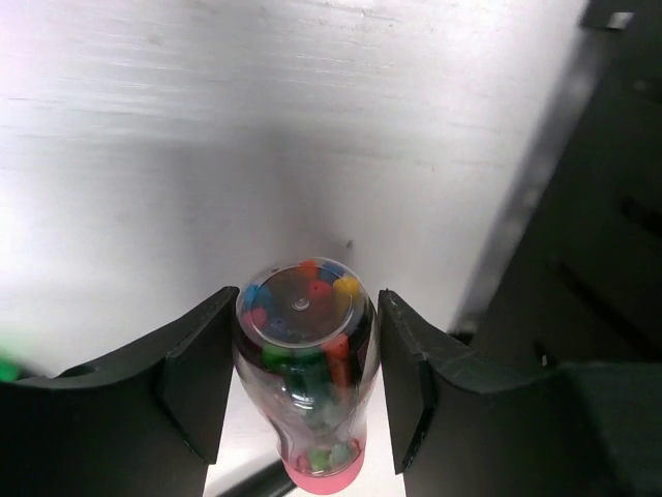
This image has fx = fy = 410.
what is distance of the tube at pixel x=305, y=362 to the camera
The depth is 11.5 cm.
Camera distance of the spot at pixel x=115, y=235?
About 15.5 cm.
the camera and the spot at pixel x=139, y=36 less than 16 cm apart? Yes or no?
yes
